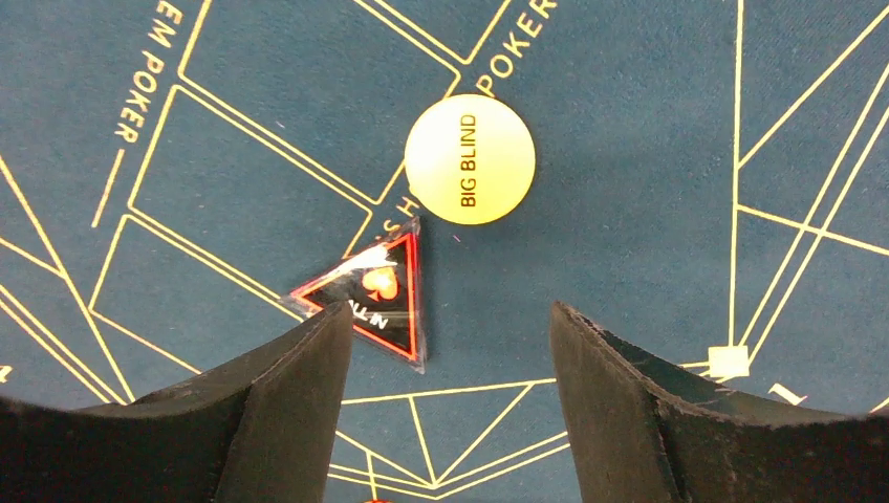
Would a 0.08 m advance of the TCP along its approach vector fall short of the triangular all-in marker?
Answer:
No.
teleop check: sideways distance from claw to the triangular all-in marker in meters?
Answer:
0.030 to the left
